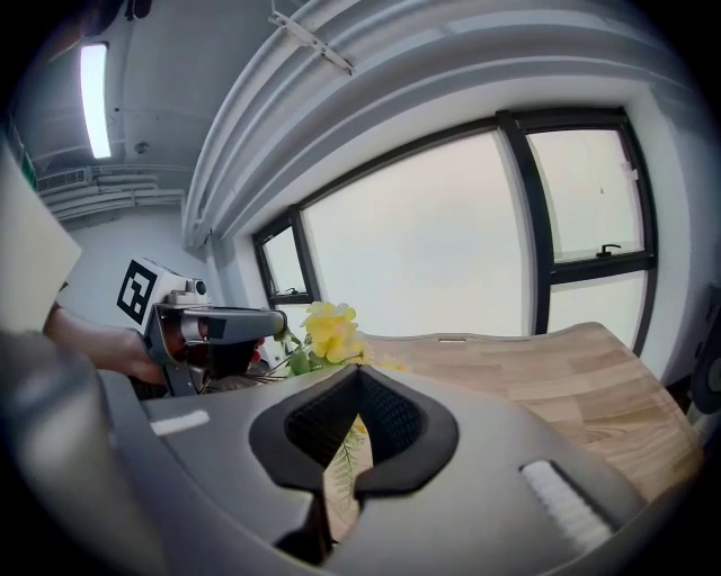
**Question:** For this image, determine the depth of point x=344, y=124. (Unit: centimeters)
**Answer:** That's 76.0 centimeters.

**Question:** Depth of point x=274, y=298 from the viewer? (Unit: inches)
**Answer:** Point x=274, y=298 sits about 80.3 inches away.

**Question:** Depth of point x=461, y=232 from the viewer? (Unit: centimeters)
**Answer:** I'd estimate 89.8 centimeters.

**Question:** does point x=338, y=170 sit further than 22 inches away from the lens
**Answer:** Yes.

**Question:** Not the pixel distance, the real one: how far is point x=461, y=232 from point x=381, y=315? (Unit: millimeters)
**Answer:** About 834 millimeters apart.

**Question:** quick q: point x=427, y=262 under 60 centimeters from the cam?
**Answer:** No.

